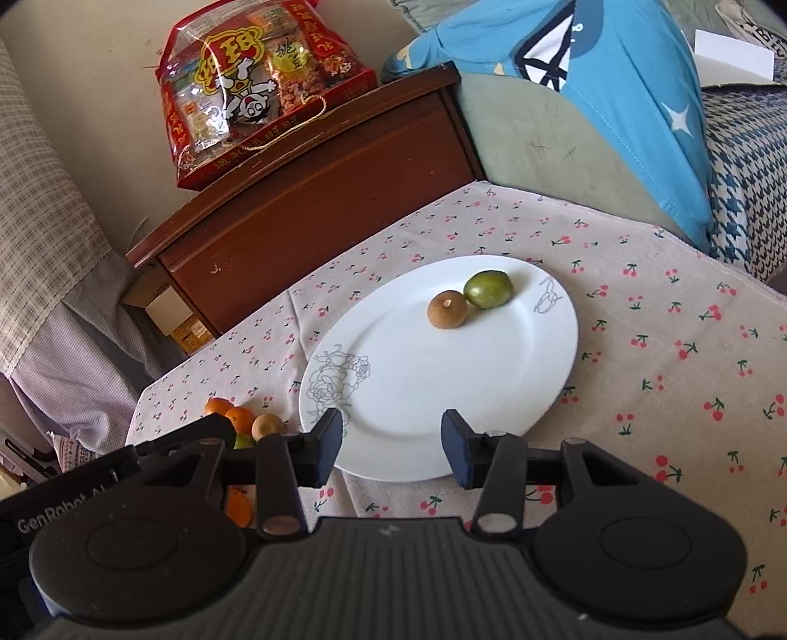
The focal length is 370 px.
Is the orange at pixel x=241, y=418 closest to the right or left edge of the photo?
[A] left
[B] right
[A] left
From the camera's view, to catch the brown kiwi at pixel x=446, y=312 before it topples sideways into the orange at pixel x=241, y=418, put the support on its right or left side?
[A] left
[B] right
[A] left
